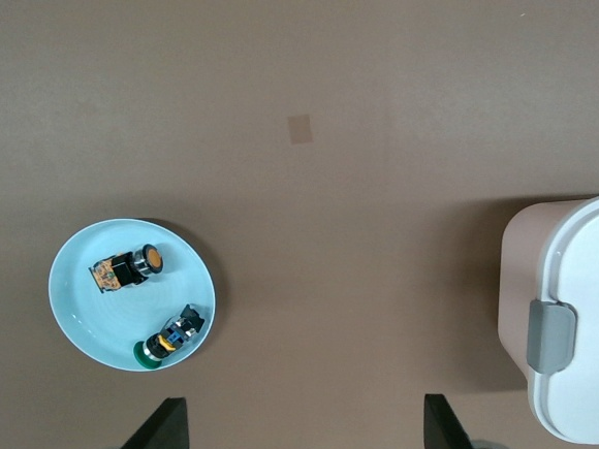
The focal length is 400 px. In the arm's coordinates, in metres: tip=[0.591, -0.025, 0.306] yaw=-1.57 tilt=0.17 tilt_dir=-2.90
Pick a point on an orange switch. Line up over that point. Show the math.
Orange switch: at (130, 265)
Spot straight below the gripper: (313, 238)
Offset right in the image ≈ -0.200 m
Offset up in the image ≈ -0.018 m
Image right, in the arm's axes = (cos(yaw), sin(yaw)) = (cos(-1.57), sin(-1.57)) = (0.001, -1.000)
Image up, in the arm's axes = (-sin(yaw), cos(yaw)) = (1.000, 0.001)
Move = offset right × image right + offset up × image up = -0.200 × (0.001, -1.000) + (-0.018) × (1.000, 0.001) = (-0.018, 0.200) m
Target = tip + move = (0.591, -0.025) + (-0.018, 0.200) = (0.573, 0.175) m
Distance to move = √((-0.018)² + 0.200²) = 0.201 m
Lined up before the move (within 0.02 m)? 0.201 ≥ 0.02, so no
